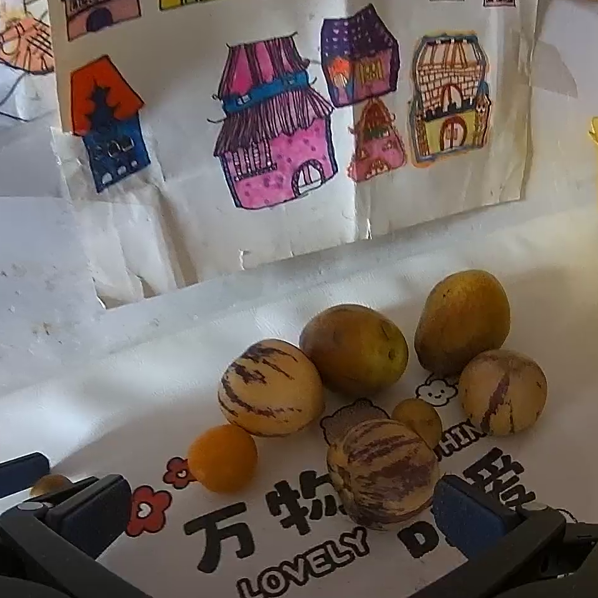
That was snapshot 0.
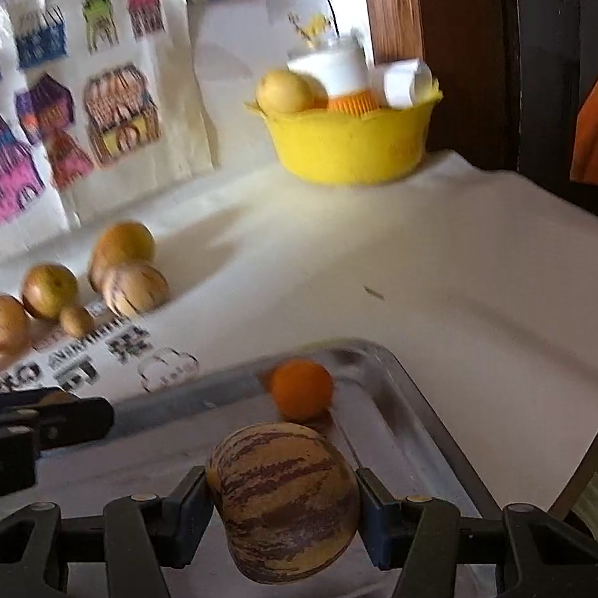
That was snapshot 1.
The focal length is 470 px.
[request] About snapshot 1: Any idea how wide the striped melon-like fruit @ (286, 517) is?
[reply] 1.5 inches
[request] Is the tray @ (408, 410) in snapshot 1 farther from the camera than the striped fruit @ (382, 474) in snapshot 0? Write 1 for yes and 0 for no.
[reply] 1
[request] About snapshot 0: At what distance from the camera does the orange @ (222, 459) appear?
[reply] 8.9 inches
